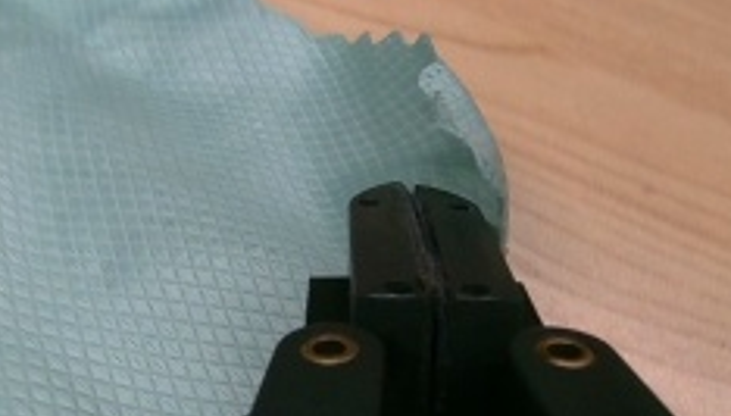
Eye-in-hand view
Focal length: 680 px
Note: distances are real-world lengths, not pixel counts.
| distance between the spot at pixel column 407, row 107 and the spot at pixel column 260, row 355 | 58 mm. |
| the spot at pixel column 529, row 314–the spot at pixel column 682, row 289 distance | 75 mm. |
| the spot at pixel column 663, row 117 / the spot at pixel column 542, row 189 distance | 36 mm. |
